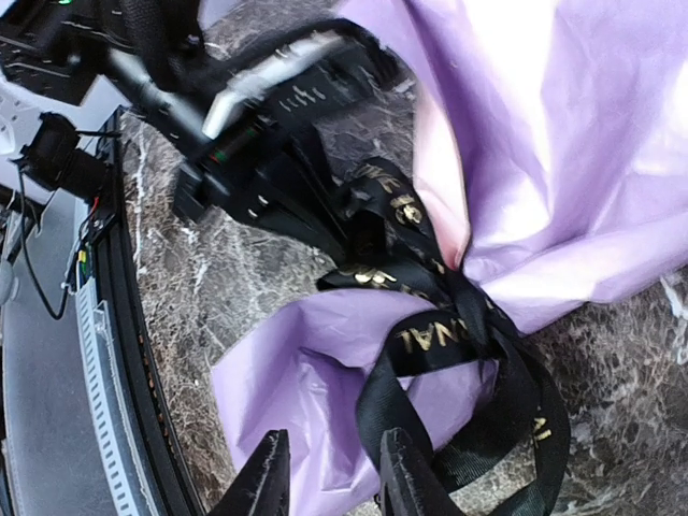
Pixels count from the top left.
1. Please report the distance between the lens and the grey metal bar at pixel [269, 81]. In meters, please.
The camera is 0.137 meters from the grey metal bar at pixel [269, 81].
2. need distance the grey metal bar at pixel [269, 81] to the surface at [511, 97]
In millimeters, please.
Somewhere around 97 millimeters.
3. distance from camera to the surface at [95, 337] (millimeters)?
It's 344 millimeters away.
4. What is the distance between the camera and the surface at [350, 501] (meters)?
Roughly 0.141 meters.
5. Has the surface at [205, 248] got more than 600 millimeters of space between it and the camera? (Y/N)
N
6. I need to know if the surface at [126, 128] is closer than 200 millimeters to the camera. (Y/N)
N
